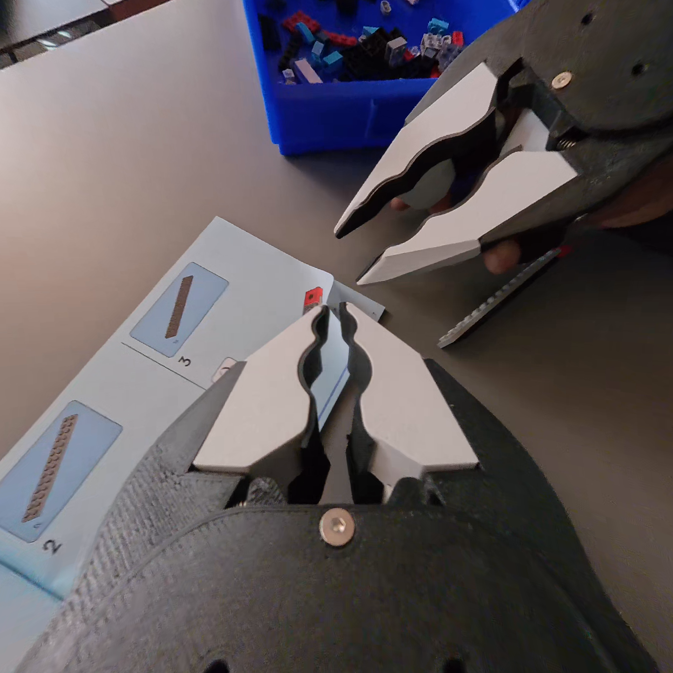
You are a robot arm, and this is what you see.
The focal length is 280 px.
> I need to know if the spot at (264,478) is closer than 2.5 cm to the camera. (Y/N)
N.
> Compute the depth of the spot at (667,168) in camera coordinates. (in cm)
Roughly 13.2 cm.
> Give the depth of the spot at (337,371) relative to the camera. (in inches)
About 6.6 in.
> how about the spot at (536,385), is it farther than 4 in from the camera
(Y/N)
Y.
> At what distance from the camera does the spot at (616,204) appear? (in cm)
I'd say 14.2 cm.
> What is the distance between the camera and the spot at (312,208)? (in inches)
I'd say 7.9 in.
